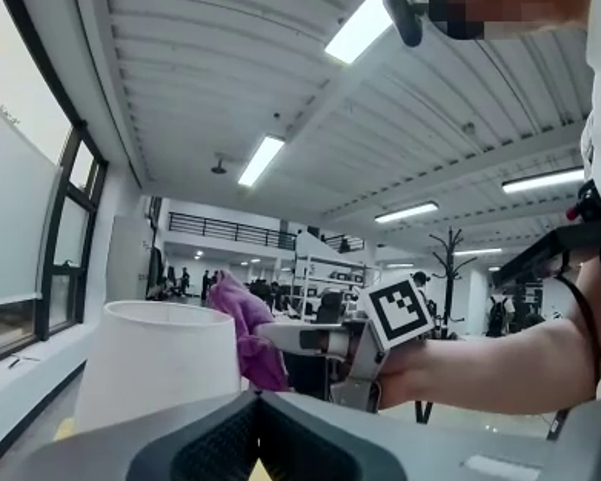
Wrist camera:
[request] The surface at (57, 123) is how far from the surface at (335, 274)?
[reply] 461.7 cm
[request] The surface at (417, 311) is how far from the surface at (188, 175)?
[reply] 418.0 cm
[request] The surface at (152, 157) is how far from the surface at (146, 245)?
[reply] 136.8 cm
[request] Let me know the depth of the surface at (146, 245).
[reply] 278.1 cm
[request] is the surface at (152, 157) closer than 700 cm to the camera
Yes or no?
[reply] Yes
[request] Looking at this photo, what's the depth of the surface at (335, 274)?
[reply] 454.2 cm
